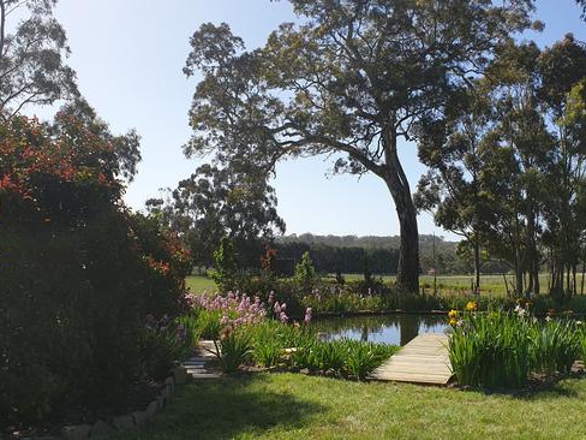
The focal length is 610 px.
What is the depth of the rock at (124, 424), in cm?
524.6
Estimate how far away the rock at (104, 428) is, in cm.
502.3
